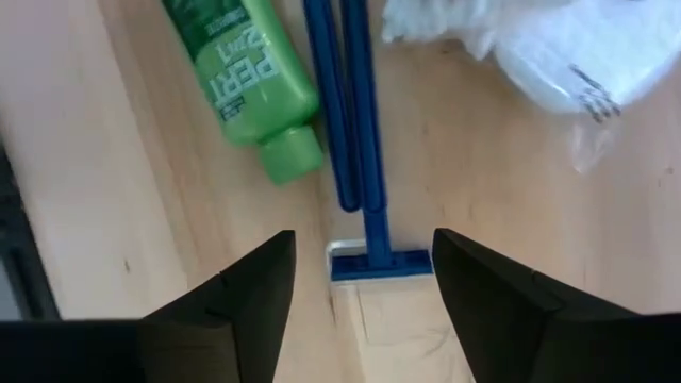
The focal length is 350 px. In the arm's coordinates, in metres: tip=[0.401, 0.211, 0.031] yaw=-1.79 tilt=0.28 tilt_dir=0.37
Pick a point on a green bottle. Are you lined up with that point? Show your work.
Green bottle: pixel (259, 90)
Spot straight below the gripper: (377, 226)
Gap right in the picture ≈ -0.040 m
Gap up in the picture ≈ 0.051 m
Picture right, in the arm's axes = (cos(yaw), sin(yaw)) = (cos(-1.79), sin(-1.79)) = (-0.217, -0.976)
Picture up, in the arm's axes = (-sin(yaw), cos(yaw)) = (0.976, -0.217)
Move = gap right × picture right + gap up × picture up = -0.040 × (-0.217, -0.976) + 0.051 × (0.976, -0.217) = (0.058, 0.028) m
Goal = tip + move = (0.401, 0.211) + (0.058, 0.028) = (0.459, 0.239) m
Length of the move = √(0.058² + 0.028²) = 0.064 m
Lined up (within 0.02 m)? 0.064 ≥ 0.02, so no
